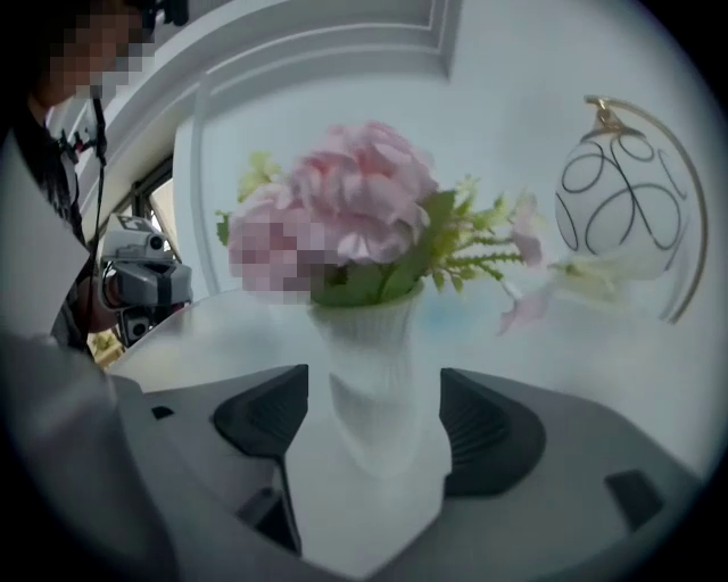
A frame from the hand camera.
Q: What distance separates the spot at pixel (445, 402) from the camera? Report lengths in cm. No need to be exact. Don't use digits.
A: seven centimetres
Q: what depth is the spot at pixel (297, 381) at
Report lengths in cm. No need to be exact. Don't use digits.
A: eight centimetres
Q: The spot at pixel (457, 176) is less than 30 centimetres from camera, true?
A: no
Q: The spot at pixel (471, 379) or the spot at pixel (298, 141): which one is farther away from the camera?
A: the spot at pixel (298, 141)
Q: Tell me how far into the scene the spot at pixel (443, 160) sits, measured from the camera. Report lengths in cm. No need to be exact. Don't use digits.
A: forty-three centimetres
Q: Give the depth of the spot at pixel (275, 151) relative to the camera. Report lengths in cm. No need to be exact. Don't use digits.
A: forty-one centimetres
